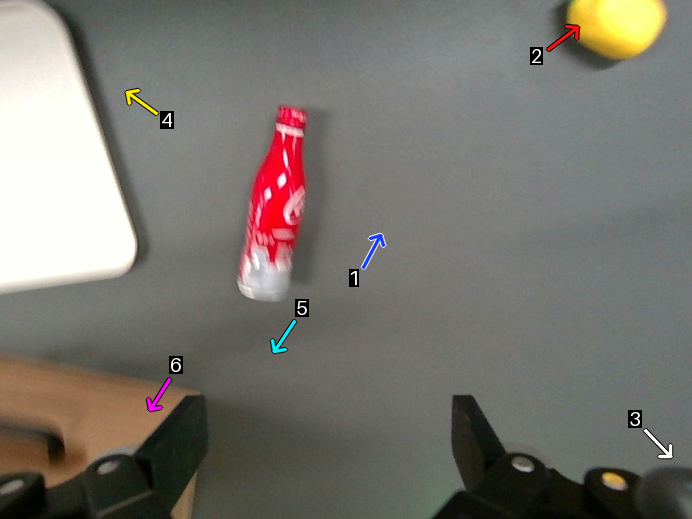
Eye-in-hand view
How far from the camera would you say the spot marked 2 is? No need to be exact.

0.35 m.

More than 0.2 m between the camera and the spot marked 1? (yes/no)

Yes.

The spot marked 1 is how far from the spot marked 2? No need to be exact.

0.26 m.

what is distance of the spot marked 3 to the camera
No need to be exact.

0.54 m.

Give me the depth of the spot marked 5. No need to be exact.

0.49 m.

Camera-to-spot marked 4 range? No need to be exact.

0.40 m.

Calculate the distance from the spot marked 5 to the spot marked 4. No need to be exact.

0.31 m.

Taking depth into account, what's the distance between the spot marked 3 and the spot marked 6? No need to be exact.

0.66 m.

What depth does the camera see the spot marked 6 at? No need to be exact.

0.47 m.

